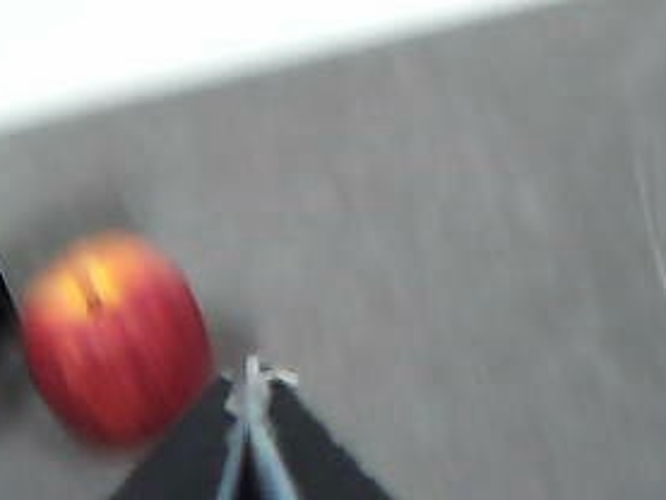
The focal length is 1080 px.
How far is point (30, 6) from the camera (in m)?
0.78
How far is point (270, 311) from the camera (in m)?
0.50
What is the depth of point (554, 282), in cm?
46.2
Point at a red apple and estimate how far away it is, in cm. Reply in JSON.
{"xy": [121, 359], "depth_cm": 40.6}
